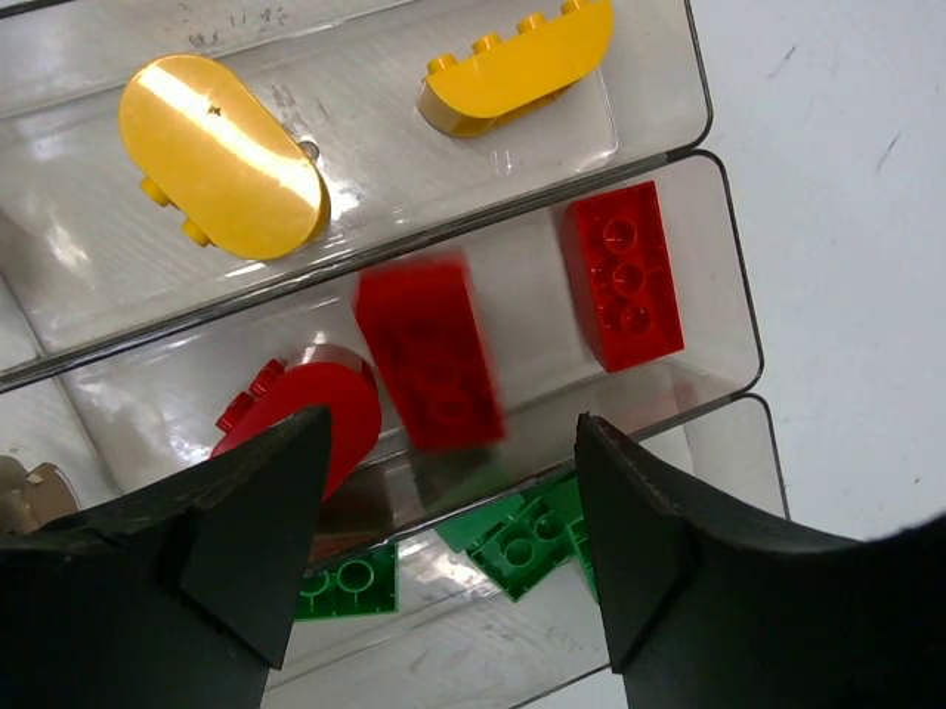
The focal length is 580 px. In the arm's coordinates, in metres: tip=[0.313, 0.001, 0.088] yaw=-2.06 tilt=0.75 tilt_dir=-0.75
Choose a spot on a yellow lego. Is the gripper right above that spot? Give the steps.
Yellow lego: at (215, 158)
Spot straight below the gripper: (424, 388)
Gap right in the image: about -0.060 m
Gap up in the image: about 0.071 m
Image right, in the arm's axes = (cos(yaw), sin(yaw)) = (cos(-2.06), sin(-2.06)) = (-0.470, -0.883)
Image up, in the arm's axes = (-sin(yaw), cos(yaw)) = (0.883, -0.470)
Move = gap right * image right + gap up * image up = -0.060 * (-0.470, -0.883) + 0.071 * (0.883, -0.470) = (0.091, 0.020) m
New position = tip + move = (0.313, 0.001) + (0.091, 0.020) = (0.404, 0.021) m
Length of the move = sqrt(0.091^2 + 0.020^2) = 0.093 m
Lined up (within 0.02 m)? 0.093 >= 0.02, so no
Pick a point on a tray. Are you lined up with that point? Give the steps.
Tray: at (104, 273)
Spot straight below the gripper: (424, 388)
Gap right in the image: about -0.105 m
Gap up in the image: about 0.038 m
Image right, in the arm's axes = (cos(yaw), sin(yaw)) = (cos(-2.06), sin(-2.06)) = (-0.470, -0.883)
Image up, in the arm's axes = (-sin(yaw), cos(yaw)) = (0.883, -0.470)
Move = gap right * image right + gap up * image up = -0.105 * (-0.470, -0.883) + 0.038 * (0.883, -0.470) = (0.083, 0.075) m
New position = tip + move = (0.313, 0.001) + (0.083, 0.075) = (0.396, 0.076) m
Length of the move = sqrt(0.083^2 + 0.075^2) = 0.112 m
Lined up (within 0.02 m)? 0.112 >= 0.02, so no
